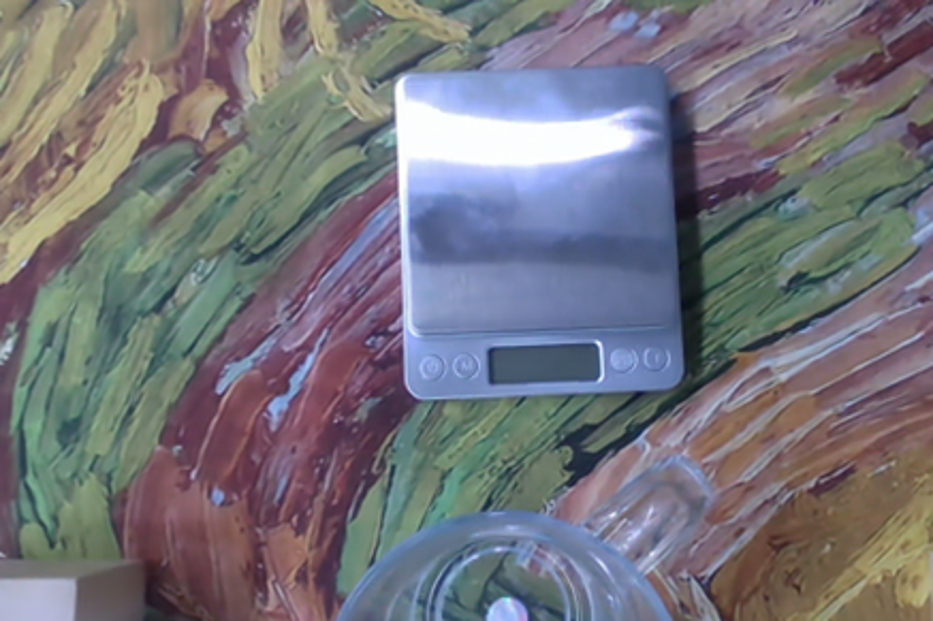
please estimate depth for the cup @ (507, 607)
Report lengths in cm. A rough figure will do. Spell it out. Thirty-six centimetres.
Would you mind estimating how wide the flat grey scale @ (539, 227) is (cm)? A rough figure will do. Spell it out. Eleven centimetres.
